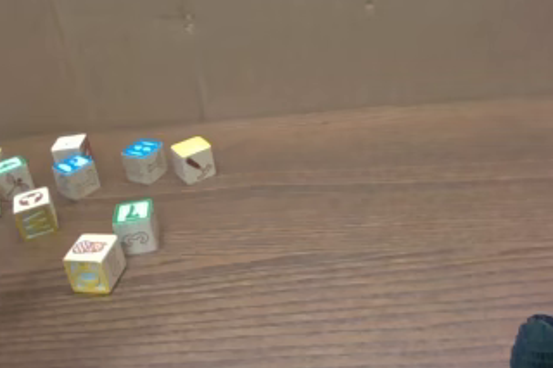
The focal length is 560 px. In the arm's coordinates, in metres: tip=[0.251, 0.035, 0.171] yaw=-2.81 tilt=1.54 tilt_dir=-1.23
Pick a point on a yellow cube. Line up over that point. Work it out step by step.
Yellow cube: pixel (95, 261)
Spot straight below the gripper: below the picture
Error right in the picture ≈ -0.131 m
Error up in the picture ≈ 0.239 m
Picture right, in the arm's axes = (cos(yaw), sin(yaw)) = (cos(-2.81), sin(-2.81)) = (-0.946, -0.326)
Picture up, in the arm's axes = (-sin(yaw), cos(yaw)) = (0.326, -0.946)
Move = error right × picture right + error up × picture up = -0.131 × (-0.946, -0.326) + 0.239 × (0.326, -0.946) = (0.202, -0.183) m
Target = tip + move = (0.251, 0.035) + (0.202, -0.183) = (0.453, -0.148) m
Distance to move = √(0.202² + (-0.183)²) = 0.273 m
Lined up before moving (within 0.02 m)? 0.273 ≥ 0.02, so no
